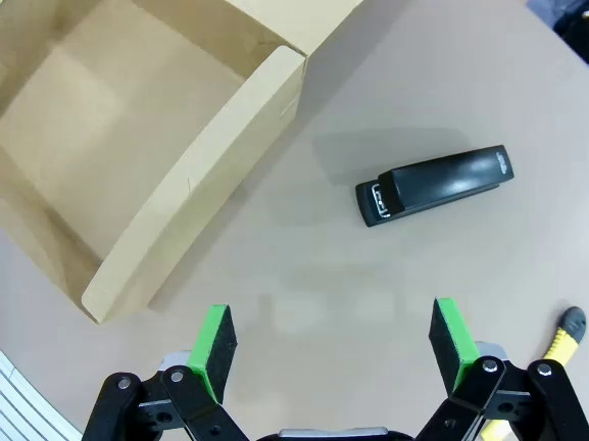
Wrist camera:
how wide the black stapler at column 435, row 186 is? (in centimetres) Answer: About 3.0 cm
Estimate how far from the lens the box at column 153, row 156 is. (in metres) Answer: About 0.253 m
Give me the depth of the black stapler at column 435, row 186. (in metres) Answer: About 0.228 m
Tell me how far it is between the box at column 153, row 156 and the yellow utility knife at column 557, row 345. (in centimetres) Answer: About 37.0 cm
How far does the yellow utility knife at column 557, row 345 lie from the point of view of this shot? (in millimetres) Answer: About 267 mm
